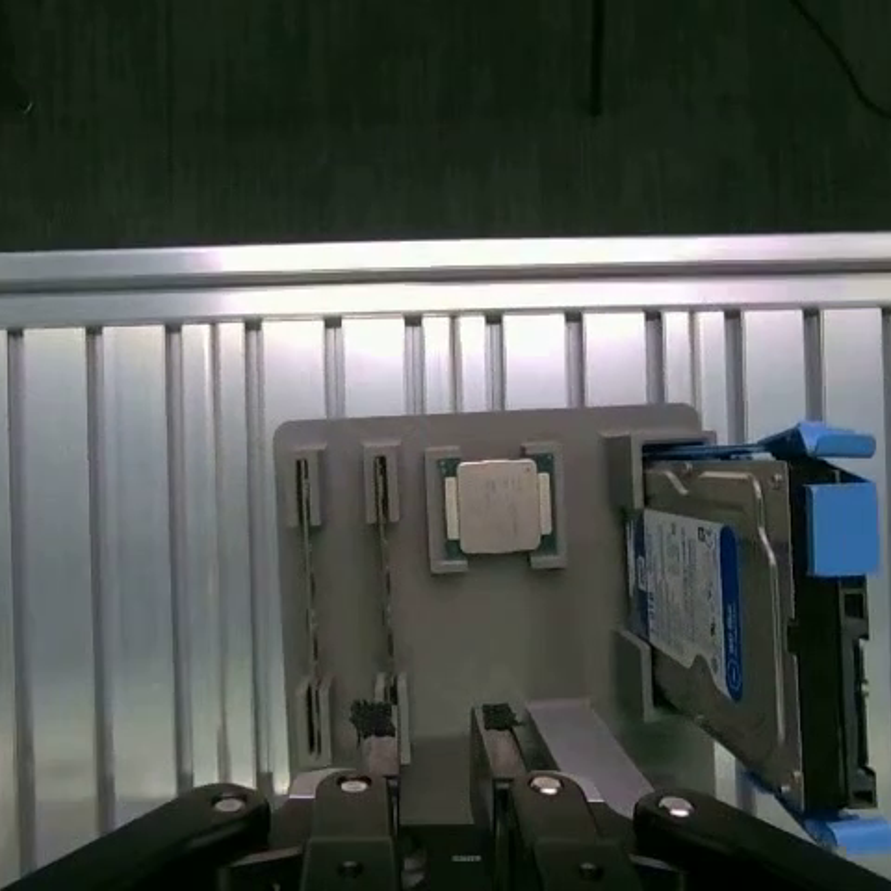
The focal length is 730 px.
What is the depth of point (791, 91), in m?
1.239
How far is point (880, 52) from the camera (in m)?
1.250
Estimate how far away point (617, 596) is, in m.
0.352
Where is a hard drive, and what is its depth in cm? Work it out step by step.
Location: (754, 635)
Edge pixels: (741, 459), (756, 774)
Apparent size = sqrt((756 - 741)^2 + (774 - 459)^2) = 315 px
Real size ≈ 10.1 cm
Distance from the camera = focal length * real size / apparent size = 730 * 10.1 / 315 = 23.4 cm
